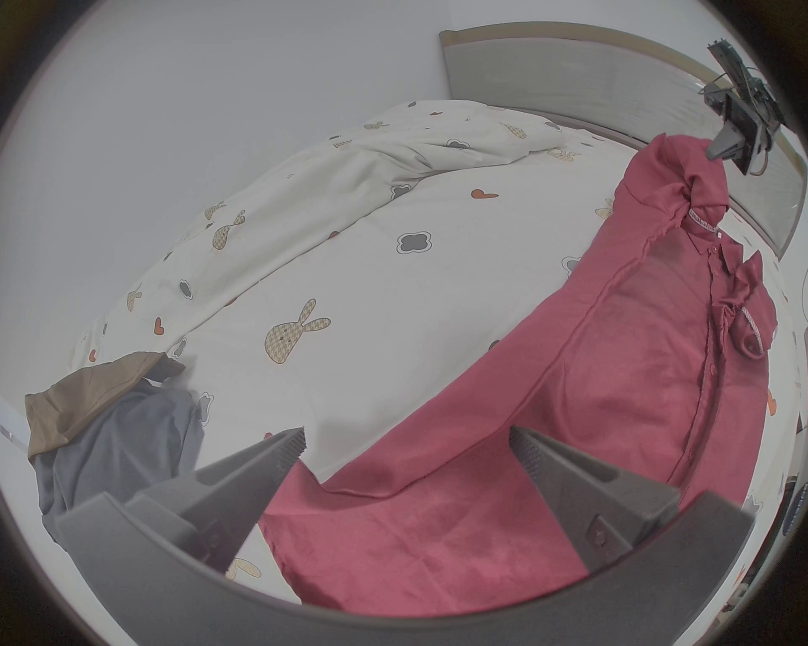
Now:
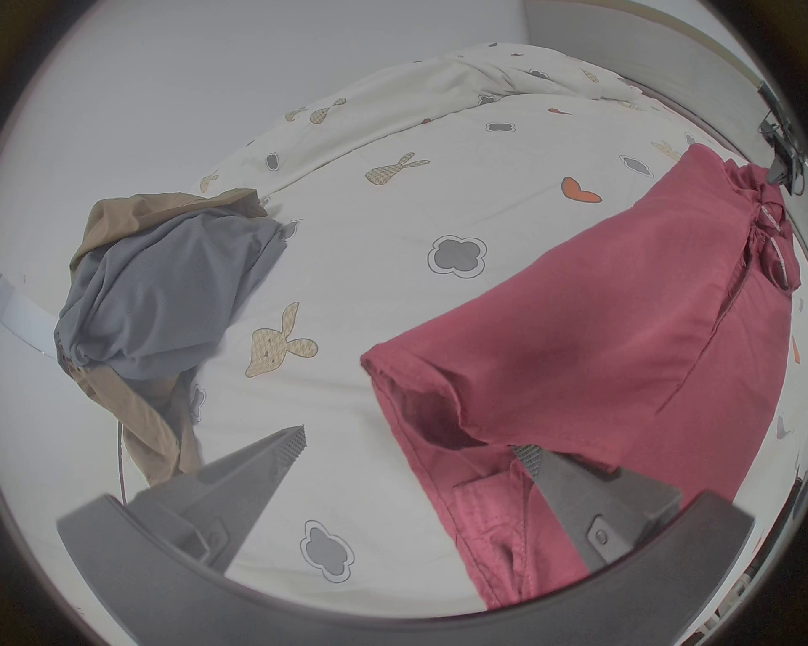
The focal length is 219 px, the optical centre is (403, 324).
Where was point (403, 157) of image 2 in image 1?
[305, 307]
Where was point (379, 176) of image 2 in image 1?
[278, 348]
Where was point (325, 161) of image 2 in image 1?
[233, 295]
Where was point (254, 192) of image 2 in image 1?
[163, 355]
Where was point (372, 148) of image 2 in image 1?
[276, 281]
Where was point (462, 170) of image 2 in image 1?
[366, 343]
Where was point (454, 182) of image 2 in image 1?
[356, 368]
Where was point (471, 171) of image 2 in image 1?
[376, 345]
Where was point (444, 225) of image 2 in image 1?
[346, 451]
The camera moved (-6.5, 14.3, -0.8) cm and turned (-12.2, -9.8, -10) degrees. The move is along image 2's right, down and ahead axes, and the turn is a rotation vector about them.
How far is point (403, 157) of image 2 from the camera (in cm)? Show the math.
In image 1: (305, 307)
Lens distortion: too large to triangulate
Depth ≈ 26.0 cm
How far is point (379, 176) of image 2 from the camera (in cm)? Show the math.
In image 1: (278, 348)
Lens distortion: too large to triangulate
Depth ≈ 25.0 cm
